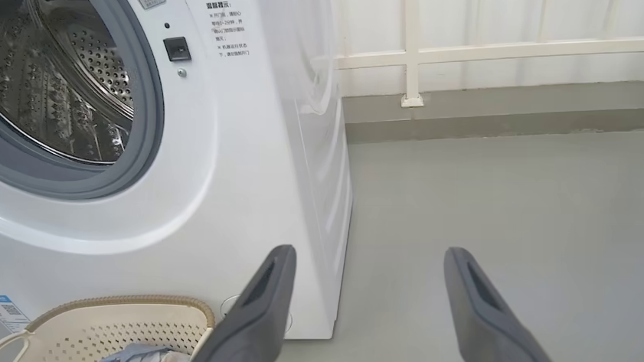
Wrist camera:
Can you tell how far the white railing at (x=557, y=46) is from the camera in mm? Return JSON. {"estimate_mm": 1016}
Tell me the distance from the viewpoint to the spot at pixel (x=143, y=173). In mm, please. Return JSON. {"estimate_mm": 475}
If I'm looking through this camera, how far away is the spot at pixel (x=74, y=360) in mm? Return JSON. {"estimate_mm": 586}
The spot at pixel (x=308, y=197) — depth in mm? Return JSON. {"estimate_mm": 467}
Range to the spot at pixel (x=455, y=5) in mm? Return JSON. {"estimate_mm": 1025}
